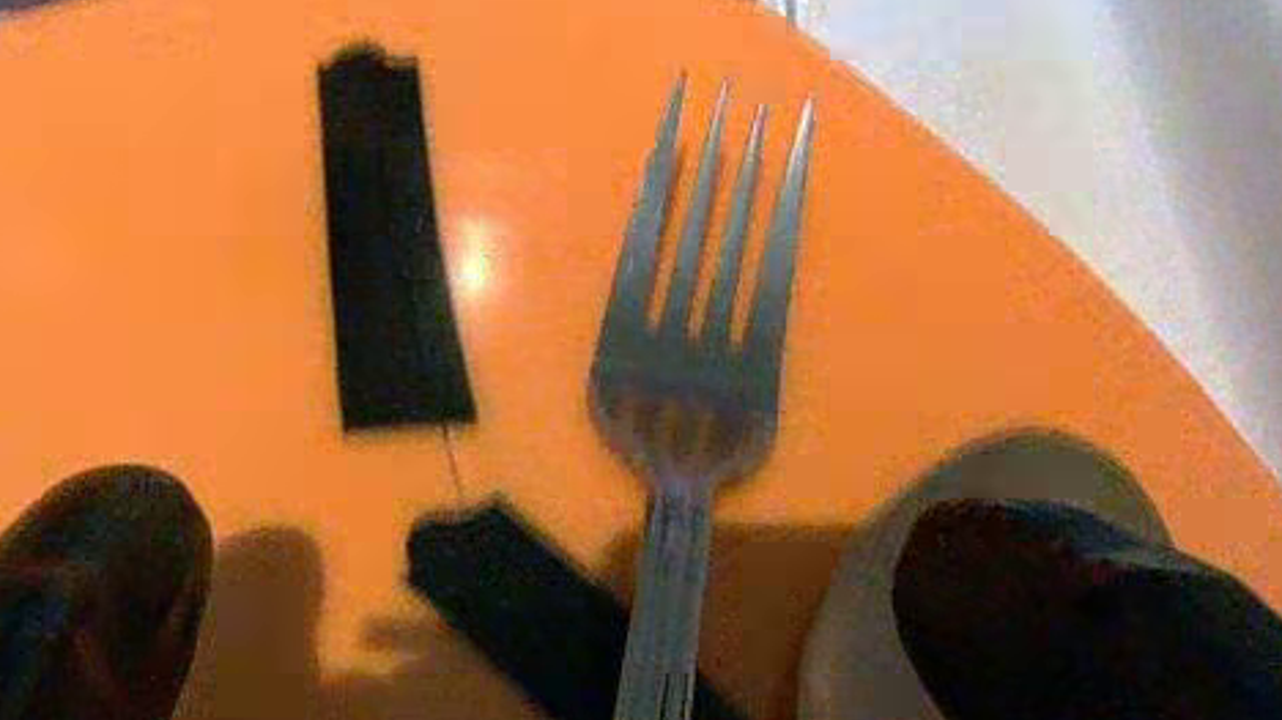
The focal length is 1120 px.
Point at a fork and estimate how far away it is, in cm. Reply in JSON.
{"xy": [675, 622], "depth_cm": 11.3}
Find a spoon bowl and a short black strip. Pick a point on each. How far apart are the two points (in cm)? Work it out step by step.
Spoon bowl: pixel (921, 704), depth ≈ 10.2 cm
Short black strip: pixel (390, 239), depth ≈ 14.5 cm
Gap across the image ≈ 7.3 cm
Depth gap = 14.5 - 10.2 = 4.3 cm
Straight-line distance = √(gap across the image² + depth gap²) = √(7.3² + 4.3²) = 8.5 cm
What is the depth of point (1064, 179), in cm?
17.5
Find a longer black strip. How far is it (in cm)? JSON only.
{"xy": [549, 622], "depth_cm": 11.7}
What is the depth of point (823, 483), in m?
0.124
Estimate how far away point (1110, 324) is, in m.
0.138
